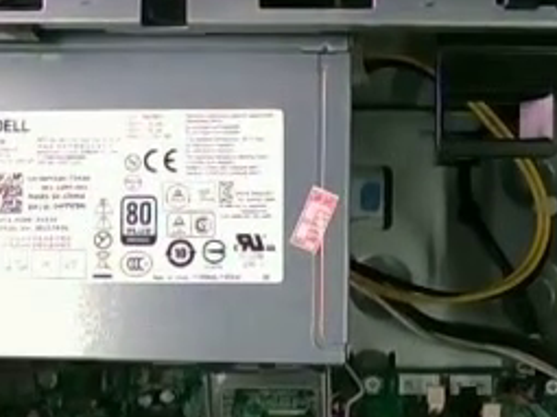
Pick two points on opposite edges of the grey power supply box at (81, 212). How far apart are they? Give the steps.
Physical span ≈ 7.7 cm
Endpoints: (79, 356), (84, 41)
Span in pixels = √((84 - 79)² + (356 - 41)²) = 315 px
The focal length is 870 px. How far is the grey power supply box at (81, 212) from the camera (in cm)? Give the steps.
Distance = focal length · physical span / span in pixels = 870 · 7.7 / 315 = 21.3 cm
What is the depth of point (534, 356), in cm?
34.3
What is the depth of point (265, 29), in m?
0.20
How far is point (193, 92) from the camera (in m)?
0.21
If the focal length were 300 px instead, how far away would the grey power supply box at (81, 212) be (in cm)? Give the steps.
Distance = focal length · physical span / span in pixels = 300 · 7.7 / 315 = 7.3 cm
